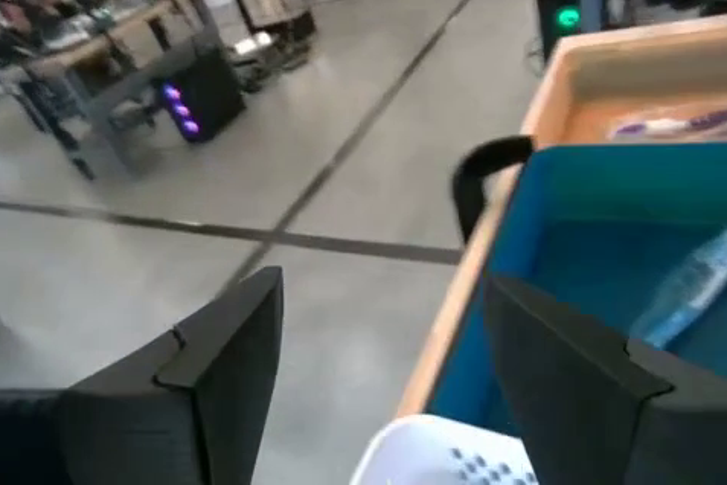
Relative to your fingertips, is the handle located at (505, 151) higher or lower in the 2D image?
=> Higher
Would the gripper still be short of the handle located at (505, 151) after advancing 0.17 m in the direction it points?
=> Yes
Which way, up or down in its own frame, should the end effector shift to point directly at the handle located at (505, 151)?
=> Down
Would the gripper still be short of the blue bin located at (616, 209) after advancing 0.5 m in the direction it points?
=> No
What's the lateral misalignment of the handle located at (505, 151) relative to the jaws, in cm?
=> Right 13.2 cm
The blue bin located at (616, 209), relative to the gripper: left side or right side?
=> Right
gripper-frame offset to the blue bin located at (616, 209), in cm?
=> Right 20.4 cm, then down 7.1 cm, then forward 26.3 cm
